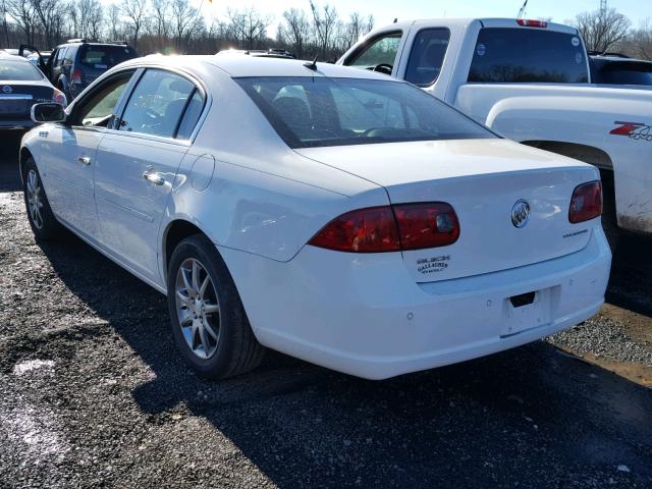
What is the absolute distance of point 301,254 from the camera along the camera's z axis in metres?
2.59

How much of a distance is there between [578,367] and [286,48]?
50967 millimetres

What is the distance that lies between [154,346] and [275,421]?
1082mm

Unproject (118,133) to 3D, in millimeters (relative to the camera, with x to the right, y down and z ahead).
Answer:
(-1286, -686, 4043)

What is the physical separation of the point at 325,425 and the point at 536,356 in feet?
4.69

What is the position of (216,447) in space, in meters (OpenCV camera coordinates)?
(-0.46, 0.86, 2.74)

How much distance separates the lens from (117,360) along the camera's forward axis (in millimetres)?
3521

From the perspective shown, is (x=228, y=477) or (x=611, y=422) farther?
(x=611, y=422)

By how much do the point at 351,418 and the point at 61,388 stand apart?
4.70 ft

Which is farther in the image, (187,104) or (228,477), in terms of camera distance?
(187,104)

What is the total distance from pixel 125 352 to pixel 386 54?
4.14m

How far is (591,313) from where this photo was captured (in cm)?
320

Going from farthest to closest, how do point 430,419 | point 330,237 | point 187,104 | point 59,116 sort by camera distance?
point 59,116
point 187,104
point 430,419
point 330,237

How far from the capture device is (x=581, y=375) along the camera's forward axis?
3.49 metres

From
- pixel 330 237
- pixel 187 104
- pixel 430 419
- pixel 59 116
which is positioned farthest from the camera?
pixel 59 116

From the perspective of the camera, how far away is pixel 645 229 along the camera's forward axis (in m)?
4.22

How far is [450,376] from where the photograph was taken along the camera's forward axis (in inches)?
133

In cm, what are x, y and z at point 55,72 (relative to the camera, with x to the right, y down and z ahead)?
(-694, -440, 1672)

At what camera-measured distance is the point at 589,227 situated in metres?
3.19

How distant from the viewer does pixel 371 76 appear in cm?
397

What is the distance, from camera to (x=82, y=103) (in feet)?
15.5

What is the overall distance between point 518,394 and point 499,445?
0.50m

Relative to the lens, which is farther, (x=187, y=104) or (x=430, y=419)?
(x=187, y=104)
